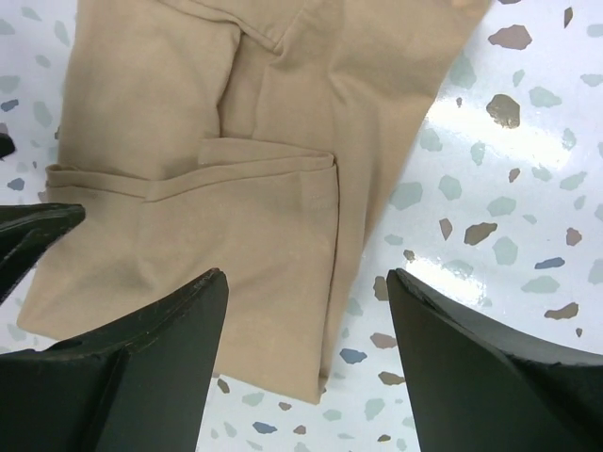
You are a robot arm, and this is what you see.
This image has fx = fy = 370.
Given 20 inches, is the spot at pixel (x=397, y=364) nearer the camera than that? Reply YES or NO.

YES

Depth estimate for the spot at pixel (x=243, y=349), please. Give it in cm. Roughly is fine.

26 centimeters

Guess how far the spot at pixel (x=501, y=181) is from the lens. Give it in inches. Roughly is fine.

8 inches

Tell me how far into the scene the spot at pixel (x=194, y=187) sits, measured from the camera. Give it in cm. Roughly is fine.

24 centimeters

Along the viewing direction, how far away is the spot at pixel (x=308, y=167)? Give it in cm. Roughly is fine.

22 centimeters

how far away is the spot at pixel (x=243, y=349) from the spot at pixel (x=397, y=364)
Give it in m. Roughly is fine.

0.11 meters

